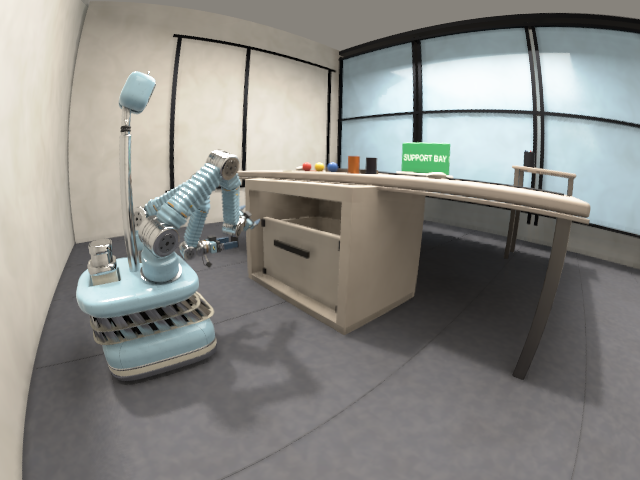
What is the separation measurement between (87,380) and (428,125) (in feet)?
14.736

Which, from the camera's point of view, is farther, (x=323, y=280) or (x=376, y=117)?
(x=376, y=117)

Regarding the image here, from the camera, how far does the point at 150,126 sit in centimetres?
299.6

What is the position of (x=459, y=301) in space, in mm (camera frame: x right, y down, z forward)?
(884, 390, 1628)

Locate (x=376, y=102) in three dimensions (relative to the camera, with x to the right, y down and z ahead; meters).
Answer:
(0.947, -2.305, 4.333)

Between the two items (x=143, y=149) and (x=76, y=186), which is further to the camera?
(x=143, y=149)

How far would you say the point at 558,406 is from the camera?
0.676m

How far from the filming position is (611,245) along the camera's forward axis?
91.03 inches

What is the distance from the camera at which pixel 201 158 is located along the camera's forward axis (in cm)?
358.3

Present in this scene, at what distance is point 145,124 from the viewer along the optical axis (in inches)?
115.92

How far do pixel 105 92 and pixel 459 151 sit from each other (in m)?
4.698

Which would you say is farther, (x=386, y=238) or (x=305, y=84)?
(x=305, y=84)

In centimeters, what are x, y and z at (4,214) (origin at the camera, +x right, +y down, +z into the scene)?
(-140.7, -11.4, 69.9)

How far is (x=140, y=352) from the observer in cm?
84.2

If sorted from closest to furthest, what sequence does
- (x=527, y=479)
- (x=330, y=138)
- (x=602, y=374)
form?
(x=527, y=479) < (x=602, y=374) < (x=330, y=138)

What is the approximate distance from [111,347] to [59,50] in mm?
2529

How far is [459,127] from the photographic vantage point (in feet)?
11.117

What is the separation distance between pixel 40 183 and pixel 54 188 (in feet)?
1.936

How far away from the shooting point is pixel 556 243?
0.753 m

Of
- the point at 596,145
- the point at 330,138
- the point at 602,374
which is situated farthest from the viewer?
the point at 330,138

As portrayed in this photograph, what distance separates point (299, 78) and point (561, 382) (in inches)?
199.35

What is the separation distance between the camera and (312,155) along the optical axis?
4.871 metres

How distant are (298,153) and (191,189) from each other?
3999mm
